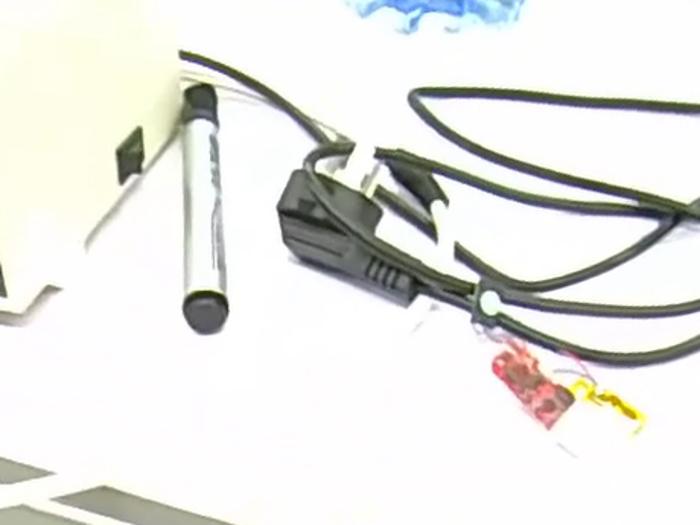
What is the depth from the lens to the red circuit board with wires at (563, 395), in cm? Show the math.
Opposite edges: (491, 359), (639, 432)
Real span parallel to the image plane ≈ 4.9 cm
Apparent span = √((639 - 491)² + (432 - 359)²) = 165 px
Focal length ≈ 1000 px
Distance = focal length × real span / apparent span = 1000 × 4.9 / 165 = 29.7 cm
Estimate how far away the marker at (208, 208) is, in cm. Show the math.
Opposite edges: (203, 82), (206, 334)
Real span parallel to the image plane ≈ 9.4 cm
Apparent span = √((206 - 203)² + (334 - 82)²) = 252 px
Distance = focal length × real span / apparent span = 1000 × 9.4 / 252 = 37.3 cm
